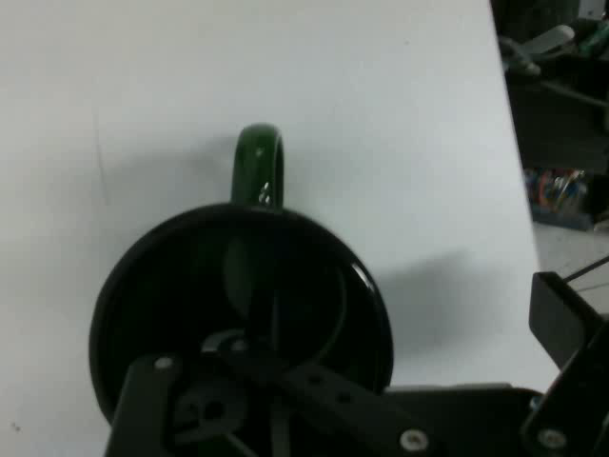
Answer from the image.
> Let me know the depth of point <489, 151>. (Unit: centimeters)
~24.5 cm.
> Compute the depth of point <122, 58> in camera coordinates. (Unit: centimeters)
~23.8 cm.
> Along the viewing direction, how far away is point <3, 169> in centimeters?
~24.1 cm.
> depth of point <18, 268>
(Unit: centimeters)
~24.4 cm.
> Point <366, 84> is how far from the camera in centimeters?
~24.2 cm.
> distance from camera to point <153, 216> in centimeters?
~24.3 cm.
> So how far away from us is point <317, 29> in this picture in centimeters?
~23.9 cm.
